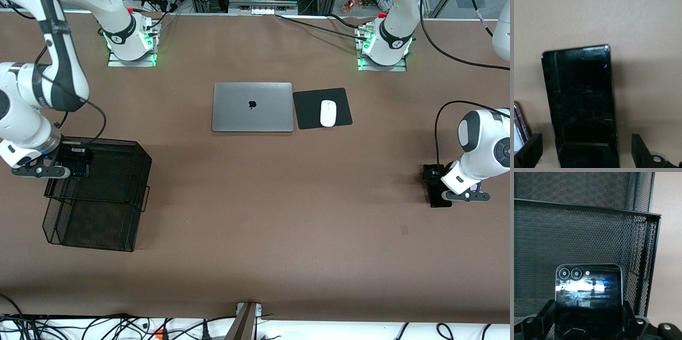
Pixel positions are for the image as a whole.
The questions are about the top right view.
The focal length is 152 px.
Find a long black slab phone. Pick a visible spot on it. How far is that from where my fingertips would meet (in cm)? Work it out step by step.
Where the fingertips would meet: at (587, 137), depth ≈ 16.4 cm
Long black slab phone: at (582, 109), depth ≈ 15.5 cm
Forward = object depth - fingertip depth = 15.5 - 16.4 = -0.9 cm
Right of the fingertips ≈ -0.5 cm
Down from the fingertips ≈ -3.2 cm
Straight-line distance = sqrt(forward^2 + right^2 + down^2) = sqrt((-0.9)^2 + (-0.5)^2 + (-3.2)^2) = 3.4 cm
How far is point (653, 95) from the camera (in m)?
0.16
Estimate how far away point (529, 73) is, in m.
0.17
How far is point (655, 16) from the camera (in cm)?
14.4
